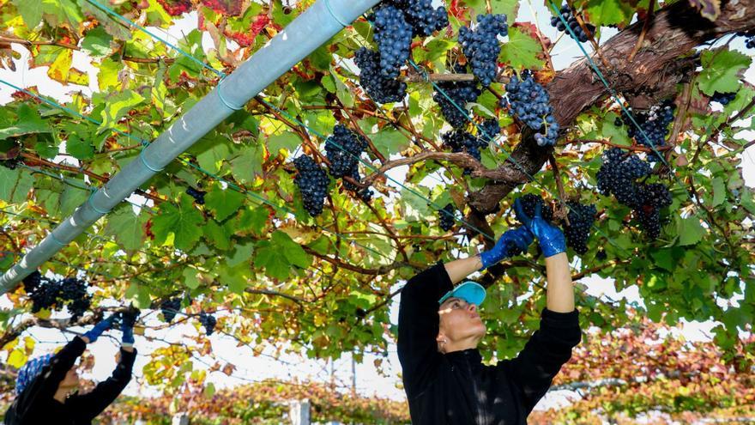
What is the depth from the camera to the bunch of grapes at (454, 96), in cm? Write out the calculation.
Edge pixels: (436, 83), (470, 118)
True span across the view ≈ 17.7 cm
Apparent span = √((470 − 436)² + (118 − 83)²) = 49 px
Focal length ≈ 550 px
Depth = focal length × true span / apparent span = 550 × 17.7 / 49 = 198.7 cm
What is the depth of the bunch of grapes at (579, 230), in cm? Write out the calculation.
Edge pixels: (589, 204), (579, 254)
True span across the view ≈ 25.6 cm
Apparent span = √((589 − 579)² + (254 − 204)²) = 51 px
Depth = focal length × true span / apparent span = 550 × 25.6 / 51 = 276.1 cm
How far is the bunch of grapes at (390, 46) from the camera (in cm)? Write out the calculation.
Edge pixels: (385, 4), (396, 77)
True span across the view ≈ 19.8 cm
Apparent span = √((396 − 385)² + (77 − 4)²) = 74 px
Depth = focal length × true span / apparent span = 550 × 19.8 / 74 = 147.2 cm
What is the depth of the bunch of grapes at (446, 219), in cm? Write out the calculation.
Edge pixels: (446, 204), (449, 230)
True span across the view ≈ 14.7 cm
Apparent span = √((449 − 446)² + (230 − 204)²) = 26 px
Depth = focal length × true span / apparent span = 550 × 14.7 / 26 = 311.0 cm
